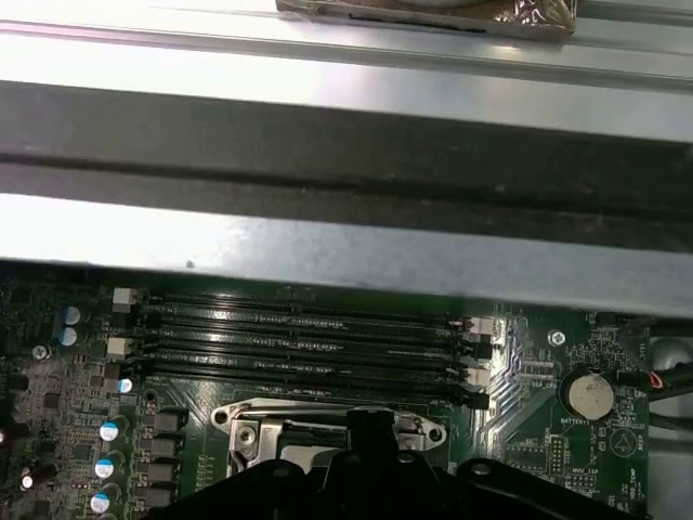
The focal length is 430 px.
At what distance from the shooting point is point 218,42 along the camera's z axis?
0.750 feet

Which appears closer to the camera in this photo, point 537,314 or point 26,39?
point 537,314

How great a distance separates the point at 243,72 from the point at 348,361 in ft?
0.526

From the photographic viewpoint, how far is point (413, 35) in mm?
230

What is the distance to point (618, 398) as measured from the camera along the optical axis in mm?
191

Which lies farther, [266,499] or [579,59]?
[579,59]

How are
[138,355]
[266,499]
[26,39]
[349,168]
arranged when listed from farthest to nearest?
1. [26,39]
2. [138,355]
3. [266,499]
4. [349,168]

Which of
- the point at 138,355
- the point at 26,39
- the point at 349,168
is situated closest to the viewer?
the point at 349,168

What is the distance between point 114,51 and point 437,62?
0.570 feet

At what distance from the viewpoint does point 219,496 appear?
0.315 ft

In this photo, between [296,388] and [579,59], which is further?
[579,59]

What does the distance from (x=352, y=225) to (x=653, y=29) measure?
11.19 inches

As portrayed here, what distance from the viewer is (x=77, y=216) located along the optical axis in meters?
0.044

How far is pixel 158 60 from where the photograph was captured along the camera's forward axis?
0.227 meters

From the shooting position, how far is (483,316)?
0.185 meters

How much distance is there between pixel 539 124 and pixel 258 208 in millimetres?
227

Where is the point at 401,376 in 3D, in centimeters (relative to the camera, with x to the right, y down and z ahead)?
(2.5, 4.9, 18.8)

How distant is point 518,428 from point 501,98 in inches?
6.60

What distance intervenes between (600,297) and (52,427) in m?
0.218

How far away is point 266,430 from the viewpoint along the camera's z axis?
0.593 ft

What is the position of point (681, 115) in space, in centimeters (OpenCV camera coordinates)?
(18.3, -8.1, 23.0)

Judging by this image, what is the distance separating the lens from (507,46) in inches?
9.10

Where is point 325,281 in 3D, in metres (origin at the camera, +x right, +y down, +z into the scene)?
(-0.002, 0.002, 0.045)
